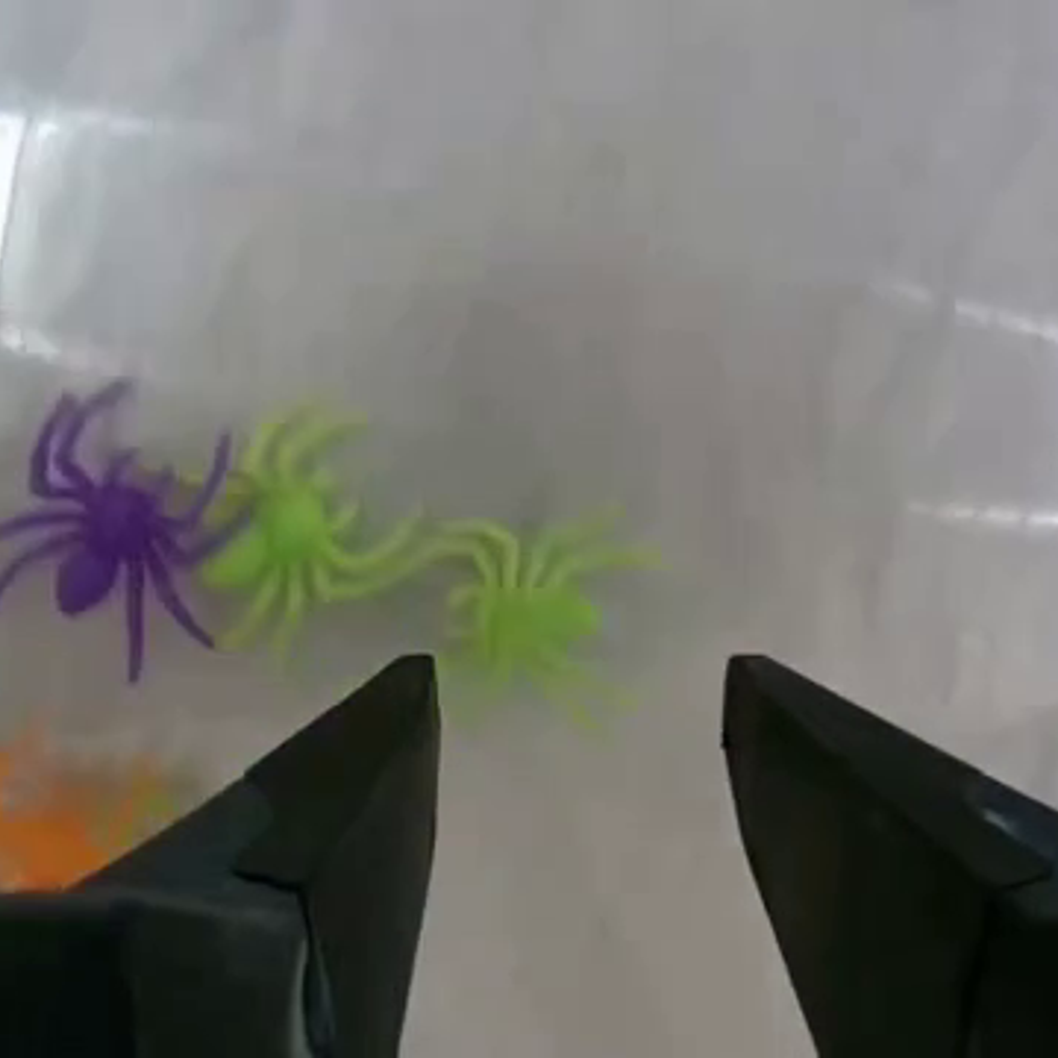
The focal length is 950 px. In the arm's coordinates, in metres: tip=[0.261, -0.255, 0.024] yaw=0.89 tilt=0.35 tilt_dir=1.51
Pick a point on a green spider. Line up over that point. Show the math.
Green spider: pixel (527, 615)
Spot straight below the gripper: (548, 675)
Offset right in the picture ≈ -0.003 m
Offset up in the picture ≈ 0.008 m
Picture right, in the arm's axes = (cos(yaw), sin(yaw)) = (cos(0.89), sin(0.89)) = (0.629, 0.777)
Picture up, in the arm's axes = (-sin(yaw), cos(yaw)) = (-0.777, 0.629)
Move = offset right * picture right + offset up * picture up = -0.003 * (0.629, 0.777) + 0.008 * (-0.777, 0.629) = (-0.008, 0.003) m
Goal = tip + move = (0.261, -0.255) + (-0.008, 0.003) = (0.253, -0.252) m
Length of the move = sqrt((-0.008)^2 + 0.003^2) = 0.009 m
Lined up to begin with (within 0.02 m)? 0.009 < 0.02, so yes
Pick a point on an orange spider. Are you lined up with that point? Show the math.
Orange spider: pixel (57, 812)
Spot straight below the gripper: (548, 675)
Offset right in the picture ≈ -0.059 m
Offset up in the picture ≈ -0.012 m
Picture right, in the arm's axes = (cos(yaw), sin(yaw)) = (cos(0.89), sin(0.89)) = (0.629, 0.777)
Picture up, in the arm's axes = (-sin(yaw), cos(yaw)) = (-0.777, 0.629)
Move = offset right * picture right + offset up * picture up = -0.059 * (0.629, 0.777) + (-0.012) * (-0.777, 0.629) = (-0.028, -0.053) m
Goal = tip + move = (0.261, -0.255) + (-0.028, -0.053) = (0.233, -0.308) m
Length of the move = sqrt((-0.028)^2 + (-0.053)^2) = 0.060 m
Lined up (within 0.02 m)? 0.060 >= 0.02, so no
